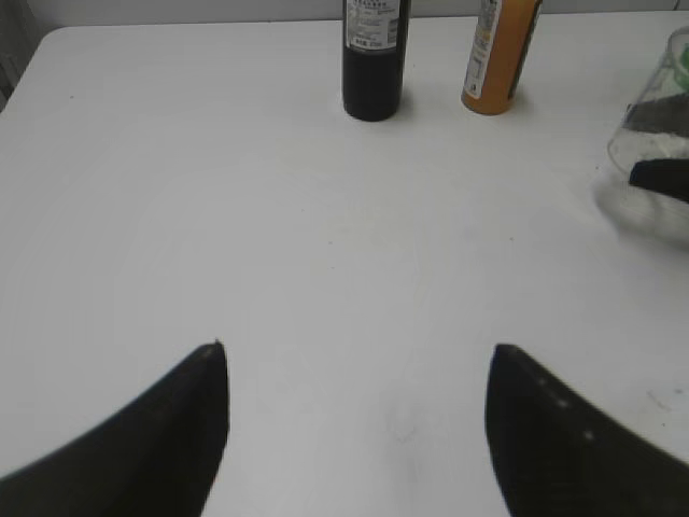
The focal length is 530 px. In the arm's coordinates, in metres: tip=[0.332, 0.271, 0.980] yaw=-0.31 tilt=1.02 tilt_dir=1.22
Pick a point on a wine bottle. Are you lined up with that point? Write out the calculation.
Wine bottle: at (375, 54)
Going straight down, the gripper lands: below the image
Offset right in the image ~ 0.028 m
Offset up in the image ~ 0.370 m
Image right, in the arm's axes = (cos(yaw), sin(yaw)) = (cos(-0.31), sin(-0.31)) = (0.952, -0.305)
Image up, in the arm's axes = (-sin(yaw), cos(yaw)) = (0.305, 0.952)
Move = offset right * image right + offset up * image up = 0.028 * (0.952, -0.305) + 0.370 * (0.305, 0.952) = (0.140, 0.344) m
Target = tip + move = (0.332, 0.271) + (0.140, 0.344) = (0.472, 0.615) m
Length of the move = sqrt(0.140**2 + 0.344**2) = 0.371 m
Lined up (within 0.02 m)? 0.371 >= 0.02, so no
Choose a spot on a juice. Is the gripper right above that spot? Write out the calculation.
Juice: at (501, 54)
Going straight down, the gripper lands: below the image
Offset right in the image ~ 0.142 m
Offset up in the image ~ 0.383 m
Image right, in the arm's axes = (cos(yaw), sin(yaw)) = (cos(-0.31), sin(-0.31)) = (0.952, -0.305)
Image up, in the arm's axes = (-sin(yaw), cos(yaw)) = (0.305, 0.952)
Move = offset right * image right + offset up * image up = 0.142 * (0.952, -0.305) + 0.383 * (0.305, 0.952) = (0.252, 0.321) m
Target = tip + move = (0.332, 0.271) + (0.252, 0.321) = (0.584, 0.592) m
Length of the move = sqrt(0.252**2 + 0.321**2) = 0.408 m
Lined up (within 0.02 m)? 0.408 >= 0.02, so no
